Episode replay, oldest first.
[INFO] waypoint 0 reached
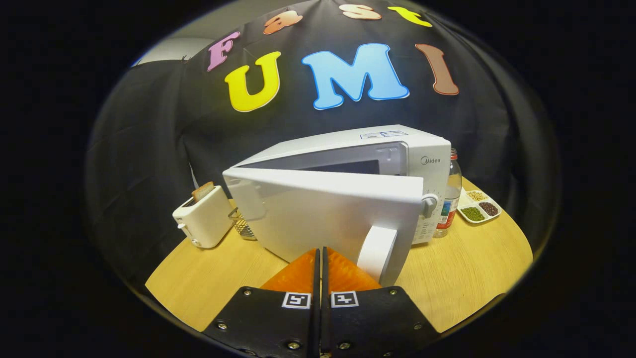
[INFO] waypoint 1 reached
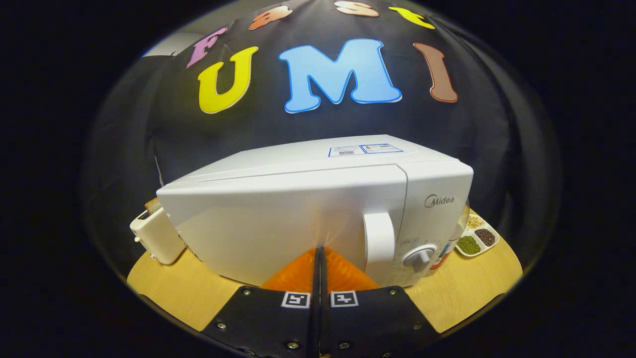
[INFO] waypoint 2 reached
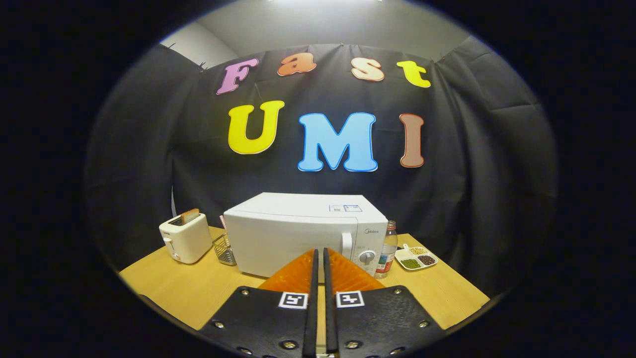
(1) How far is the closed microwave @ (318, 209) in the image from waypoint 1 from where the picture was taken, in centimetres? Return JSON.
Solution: {"answer_cm": 11.7}
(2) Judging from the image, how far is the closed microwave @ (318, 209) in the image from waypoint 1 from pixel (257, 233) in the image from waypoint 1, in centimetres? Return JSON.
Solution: {"answer_cm": 6.9}
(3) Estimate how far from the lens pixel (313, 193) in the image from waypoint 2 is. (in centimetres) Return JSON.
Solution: {"answer_cm": 72.6}
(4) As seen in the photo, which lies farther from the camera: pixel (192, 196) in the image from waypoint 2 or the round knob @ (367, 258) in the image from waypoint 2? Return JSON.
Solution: {"answer": "pixel (192, 196) in the image from waypoint 2"}
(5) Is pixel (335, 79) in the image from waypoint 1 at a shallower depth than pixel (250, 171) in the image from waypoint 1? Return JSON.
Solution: {"answer": false}
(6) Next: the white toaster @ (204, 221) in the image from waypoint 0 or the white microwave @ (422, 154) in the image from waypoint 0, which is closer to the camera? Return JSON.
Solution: {"answer": "white microwave"}
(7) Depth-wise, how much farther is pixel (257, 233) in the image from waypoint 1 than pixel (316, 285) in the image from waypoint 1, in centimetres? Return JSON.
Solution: {"answer_cm": 5.6}
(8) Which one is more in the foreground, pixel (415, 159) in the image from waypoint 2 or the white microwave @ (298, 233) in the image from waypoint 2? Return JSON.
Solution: {"answer": "white microwave @ (298, 233) in the image from waypoint 2"}
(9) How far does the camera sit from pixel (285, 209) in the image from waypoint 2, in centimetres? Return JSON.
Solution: {"answer_cm": 40.3}
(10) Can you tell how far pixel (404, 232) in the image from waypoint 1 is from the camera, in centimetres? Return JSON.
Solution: {"answer_cm": 12.1}
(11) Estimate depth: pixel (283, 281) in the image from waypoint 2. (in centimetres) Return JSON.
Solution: {"answer_cm": 8.6}
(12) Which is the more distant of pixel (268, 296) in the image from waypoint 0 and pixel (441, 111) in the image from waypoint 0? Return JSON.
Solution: {"answer": "pixel (441, 111) in the image from waypoint 0"}
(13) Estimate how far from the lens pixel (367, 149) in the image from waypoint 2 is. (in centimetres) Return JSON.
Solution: {"answer_cm": 68.1}
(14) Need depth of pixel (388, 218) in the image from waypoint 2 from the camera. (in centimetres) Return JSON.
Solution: {"answer_cm": 71.0}
